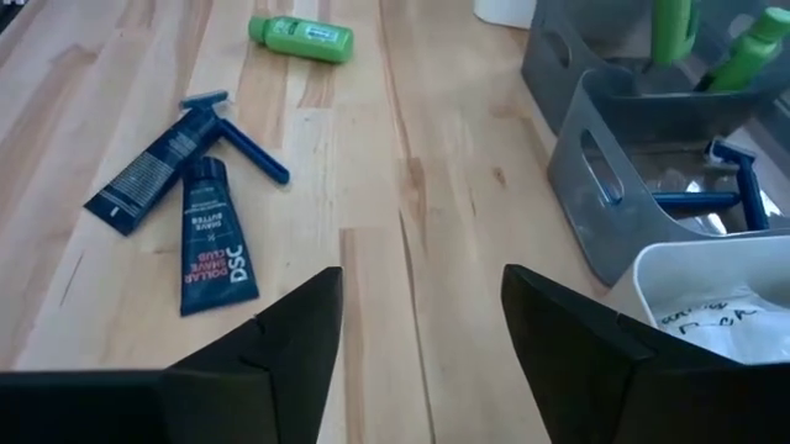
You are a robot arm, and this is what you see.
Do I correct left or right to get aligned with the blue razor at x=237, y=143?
left
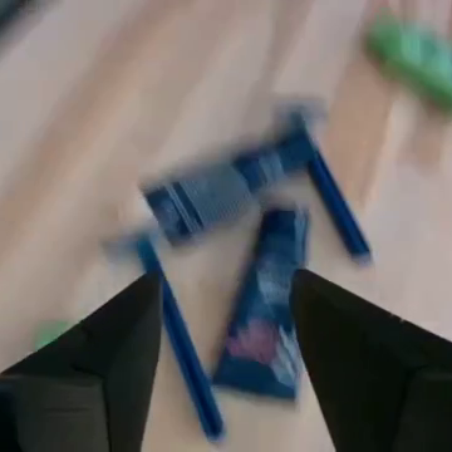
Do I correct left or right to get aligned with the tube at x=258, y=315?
right
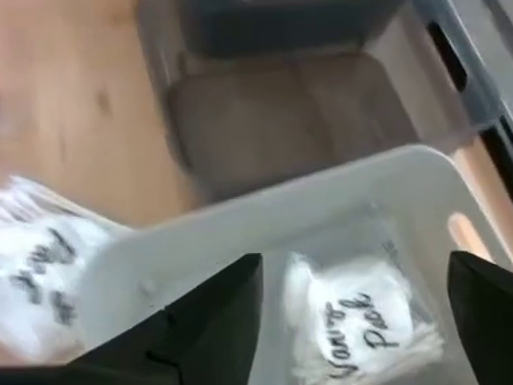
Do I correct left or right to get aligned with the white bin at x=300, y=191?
left
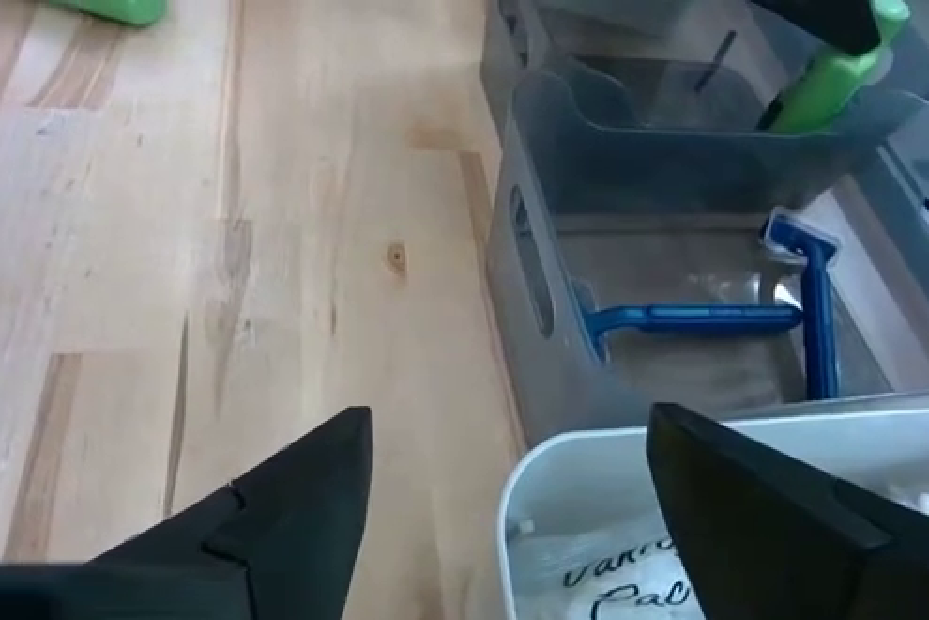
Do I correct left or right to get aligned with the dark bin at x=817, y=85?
right
